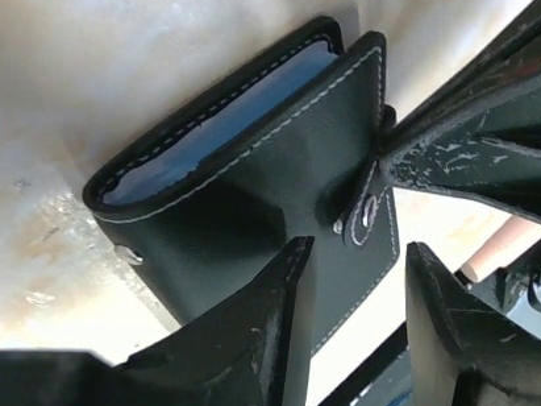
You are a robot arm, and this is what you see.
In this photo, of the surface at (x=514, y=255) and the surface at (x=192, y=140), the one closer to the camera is the surface at (x=192, y=140).
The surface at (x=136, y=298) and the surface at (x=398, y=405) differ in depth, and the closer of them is the surface at (x=136, y=298).
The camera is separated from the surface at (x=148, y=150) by 12.6 cm.
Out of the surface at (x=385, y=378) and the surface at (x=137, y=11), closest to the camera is the surface at (x=137, y=11).
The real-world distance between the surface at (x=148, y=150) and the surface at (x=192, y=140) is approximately 1.0 cm.
